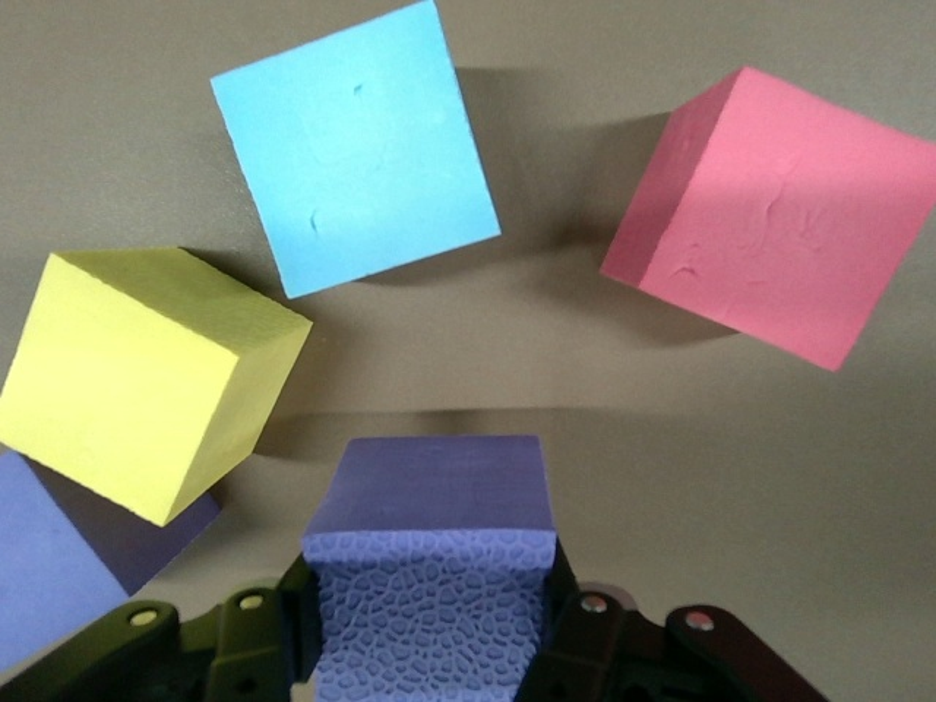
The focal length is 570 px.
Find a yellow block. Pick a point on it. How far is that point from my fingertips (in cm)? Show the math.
Where the fingertips would meet: at (437, 571), depth ≈ 16.4 cm
Yellow block: at (151, 369), depth ≈ 16.0 cm
Ahead = object depth - fingertip depth = 16.0 - 16.4 = -0.4 cm
Right of the fingertips ≈ -8.1 cm
Down from the fingertips ≈ -5.9 cm
Distance = √(ahead² + right² + down²) = √((-0.4)² + (-8.1)² + (-5.9)²) = 10.0 cm
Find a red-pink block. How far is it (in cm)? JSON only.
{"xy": [781, 205], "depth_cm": 14.3}
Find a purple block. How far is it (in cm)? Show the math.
Location: (430, 537)
Opposite edges: (313, 568), (550, 568)
Size in pixels = 550 - 313 = 237 px
Actual size ≈ 5.5 cm
Distance = focal length × actual size / size in pixels = 570 × 5.5 / 237 = 13.2 cm
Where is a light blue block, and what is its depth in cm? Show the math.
Location: (348, 127)
Opposite edges: (321, 40), (396, 264)
Size in pixels = √((396 - 321)² + (264 - 40)²) = 236 px
Actual size ≈ 5.9 cm
Distance = focal length × actual size / size in pixels = 570 × 5.9 / 236 = 14.2 cm
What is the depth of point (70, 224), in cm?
21.4
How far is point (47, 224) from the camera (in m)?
0.214
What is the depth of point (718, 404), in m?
0.215
